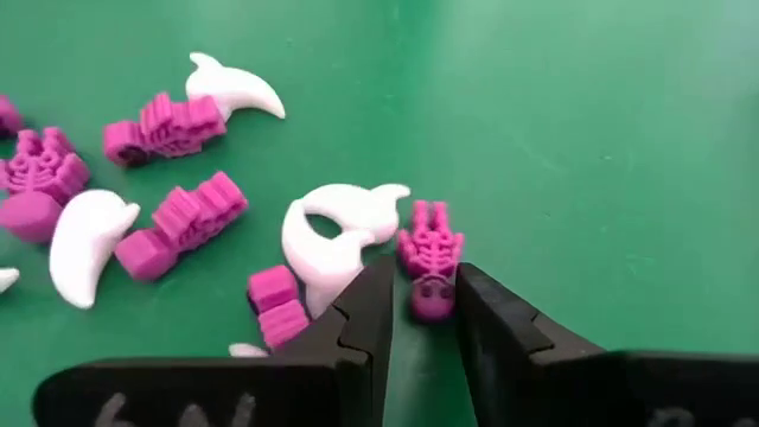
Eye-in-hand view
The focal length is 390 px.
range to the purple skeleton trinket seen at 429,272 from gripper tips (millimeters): 7
